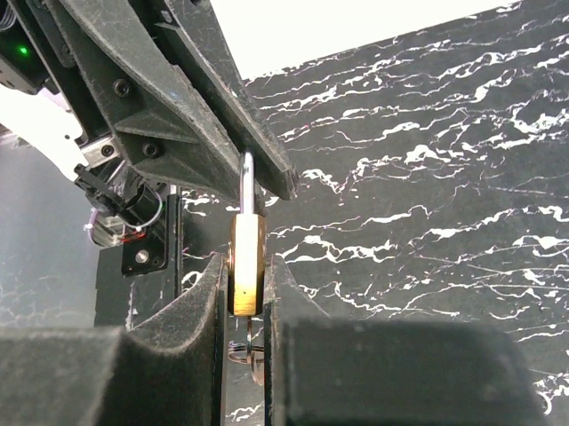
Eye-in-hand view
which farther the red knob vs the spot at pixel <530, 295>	Not visible
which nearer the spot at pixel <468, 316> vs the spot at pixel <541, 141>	The spot at pixel <468, 316>
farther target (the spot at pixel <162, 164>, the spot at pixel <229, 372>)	The spot at pixel <162, 164>
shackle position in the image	<246, 183>
